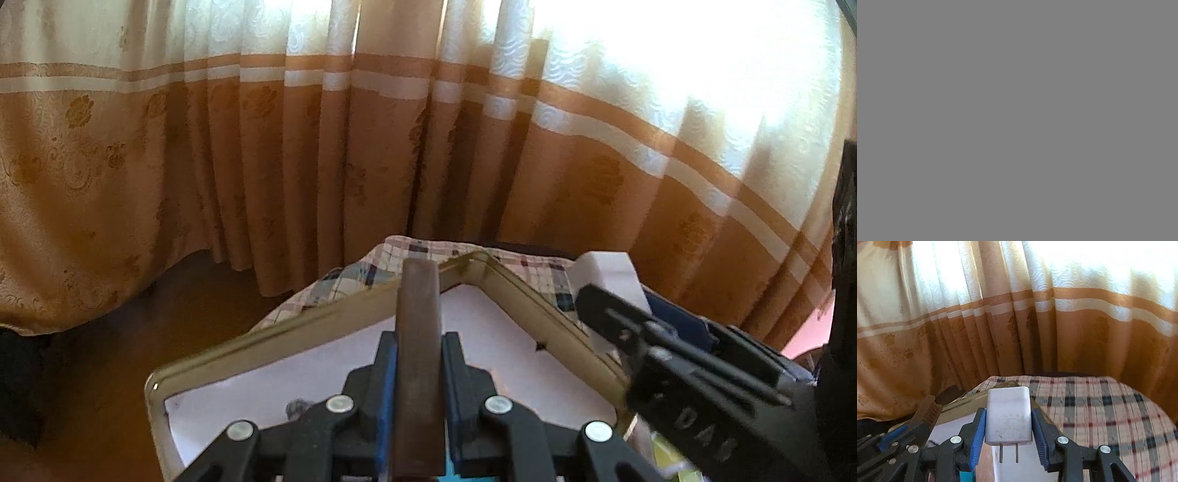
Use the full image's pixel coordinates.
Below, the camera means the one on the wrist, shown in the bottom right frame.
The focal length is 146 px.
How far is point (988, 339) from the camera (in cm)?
63.9
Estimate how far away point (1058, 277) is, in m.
0.293
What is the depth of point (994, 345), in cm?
65.2
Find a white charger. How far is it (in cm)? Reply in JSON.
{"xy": [1009, 417], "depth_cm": 10.8}
